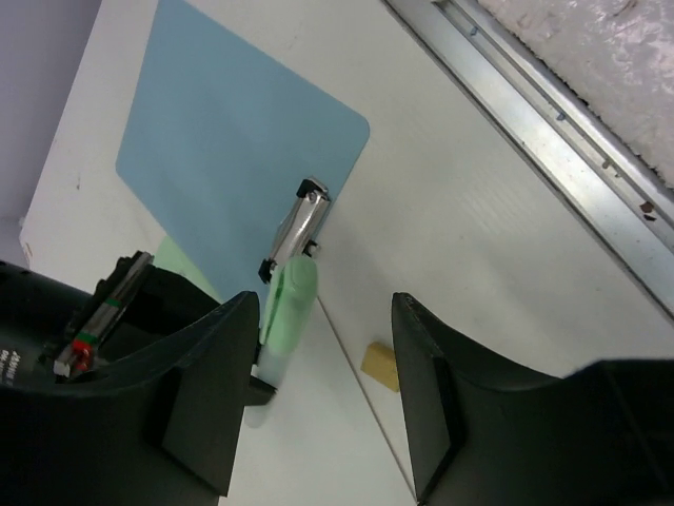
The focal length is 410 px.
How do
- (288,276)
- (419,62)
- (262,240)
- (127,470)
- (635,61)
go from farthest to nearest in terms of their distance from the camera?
(262,240) → (419,62) → (635,61) → (288,276) → (127,470)

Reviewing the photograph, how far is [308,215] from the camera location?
13.02 inches

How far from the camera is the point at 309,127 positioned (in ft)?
1.081

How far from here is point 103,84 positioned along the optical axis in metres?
0.515

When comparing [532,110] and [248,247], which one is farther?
[248,247]

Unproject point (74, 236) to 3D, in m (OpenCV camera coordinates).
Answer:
(-0.390, -0.032, 0.598)

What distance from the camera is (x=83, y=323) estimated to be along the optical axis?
181mm

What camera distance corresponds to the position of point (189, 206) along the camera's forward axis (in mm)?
429

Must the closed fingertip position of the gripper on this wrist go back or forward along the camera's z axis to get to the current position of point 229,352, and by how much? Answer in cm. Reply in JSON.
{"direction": "back", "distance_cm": 3.6}

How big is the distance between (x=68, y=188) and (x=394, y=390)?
0.570 m

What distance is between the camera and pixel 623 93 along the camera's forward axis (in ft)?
0.669

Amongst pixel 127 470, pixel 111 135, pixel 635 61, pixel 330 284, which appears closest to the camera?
pixel 127 470

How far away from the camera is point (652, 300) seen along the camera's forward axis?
0.690 feet

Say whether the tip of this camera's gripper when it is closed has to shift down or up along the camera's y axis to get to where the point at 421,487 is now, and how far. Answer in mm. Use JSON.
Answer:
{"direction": "down", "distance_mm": 38}

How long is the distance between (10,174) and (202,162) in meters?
0.490

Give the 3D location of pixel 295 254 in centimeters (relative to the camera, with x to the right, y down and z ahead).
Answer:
(-3.7, -0.3, 34.0)

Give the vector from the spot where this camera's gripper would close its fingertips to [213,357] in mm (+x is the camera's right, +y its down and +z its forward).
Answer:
(-25, 8, -49)

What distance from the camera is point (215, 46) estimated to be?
0.388 metres

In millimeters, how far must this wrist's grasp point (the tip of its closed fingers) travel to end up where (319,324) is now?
192

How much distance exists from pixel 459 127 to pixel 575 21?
78 mm

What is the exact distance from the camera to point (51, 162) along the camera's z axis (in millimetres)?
630

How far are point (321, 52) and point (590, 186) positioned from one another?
0.215m

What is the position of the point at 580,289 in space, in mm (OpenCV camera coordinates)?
(135, 17, 228)

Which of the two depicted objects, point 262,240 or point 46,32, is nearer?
point 262,240

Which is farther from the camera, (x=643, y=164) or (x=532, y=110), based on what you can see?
(x=532, y=110)

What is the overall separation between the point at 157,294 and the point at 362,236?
0.501 feet

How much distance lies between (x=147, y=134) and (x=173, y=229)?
116 millimetres
